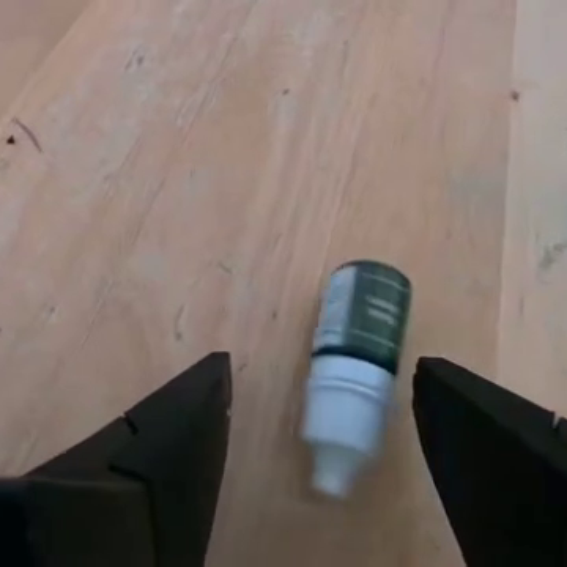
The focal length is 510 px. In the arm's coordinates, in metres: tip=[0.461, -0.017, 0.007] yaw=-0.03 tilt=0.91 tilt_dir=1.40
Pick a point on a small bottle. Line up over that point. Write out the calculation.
Small bottle: at (352, 374)
Going straight down, the gripper lands at: (319, 373)
Offset right in the image ≈ 0.003 m
Offset up in the image ≈ -0.004 m
Image right, in the arm's axes = (cos(yaw), sin(yaw)) = (cos(-0.03), sin(-0.03)) = (1.000, -0.030)
Image up, in the arm's axes = (-sin(yaw), cos(yaw)) = (0.030, 1.000)
Move = offset right * image right + offset up * image up = 0.003 * (1.000, -0.030) + (-0.004) * (0.030, 1.000) = (0.003, -0.004) m
New position = tip + move = (0.461, -0.017) + (0.003, -0.004) = (0.464, -0.021) m
Length of the move = sqrt(0.003^2 + (-0.004)^2) = 0.005 m
Already lined up (within 0.02 m)? 0.005 < 0.02, so yes
